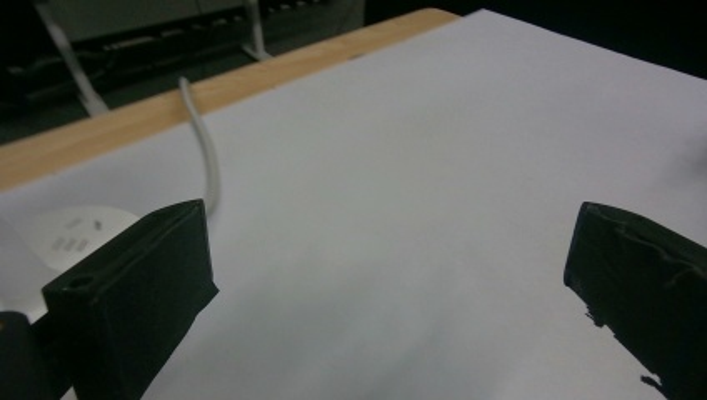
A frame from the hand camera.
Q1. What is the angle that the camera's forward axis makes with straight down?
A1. 44 deg.

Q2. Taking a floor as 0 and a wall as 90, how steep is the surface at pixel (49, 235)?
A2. 1 deg.

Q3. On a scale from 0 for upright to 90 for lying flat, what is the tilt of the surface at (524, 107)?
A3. 90 deg.

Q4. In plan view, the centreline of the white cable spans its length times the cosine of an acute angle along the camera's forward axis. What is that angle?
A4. 26 deg.

